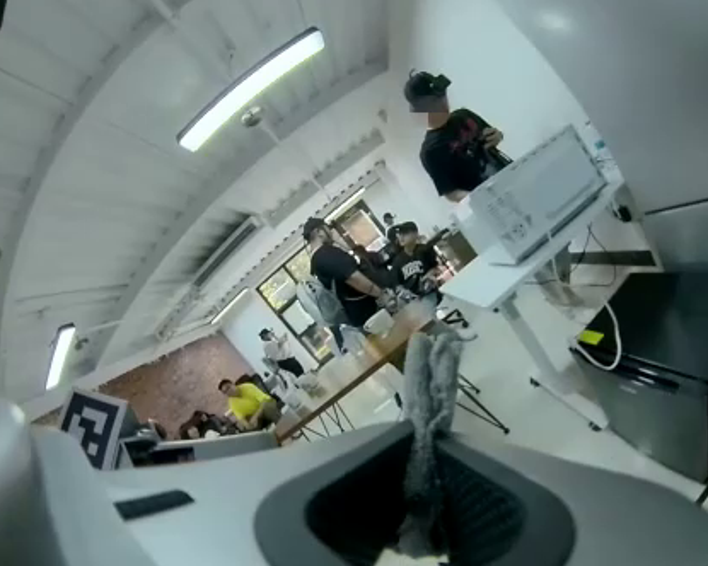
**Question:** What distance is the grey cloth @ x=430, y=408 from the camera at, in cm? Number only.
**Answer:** 10

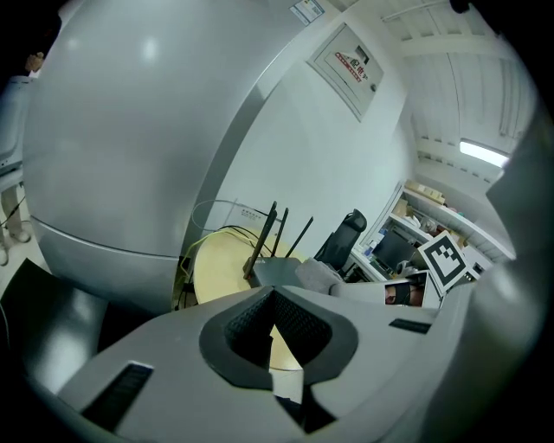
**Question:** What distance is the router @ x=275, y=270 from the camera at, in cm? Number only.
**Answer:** 40

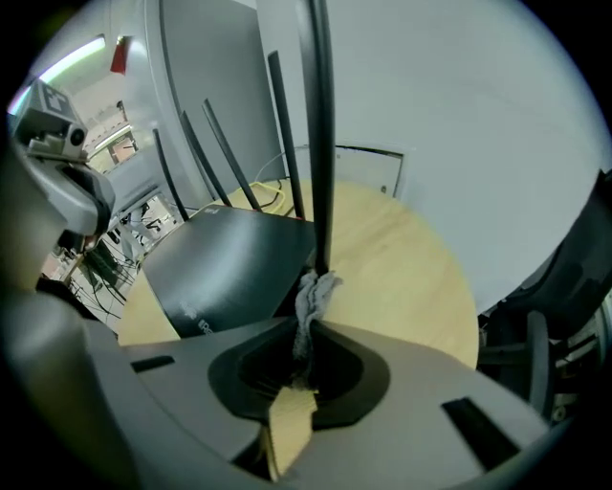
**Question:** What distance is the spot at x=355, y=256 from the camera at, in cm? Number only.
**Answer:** 18

